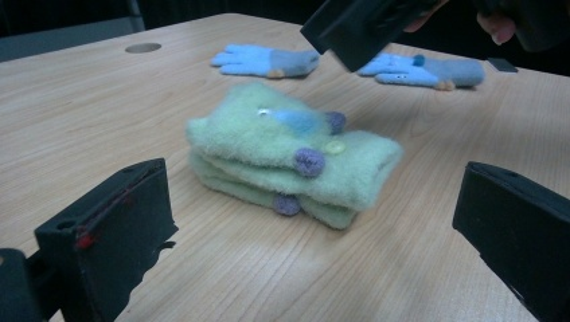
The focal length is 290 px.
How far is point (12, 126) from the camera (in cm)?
24.8
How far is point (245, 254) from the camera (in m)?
0.149
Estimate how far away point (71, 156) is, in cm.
21.3
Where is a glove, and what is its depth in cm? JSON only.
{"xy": [246, 59], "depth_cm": 35.1}
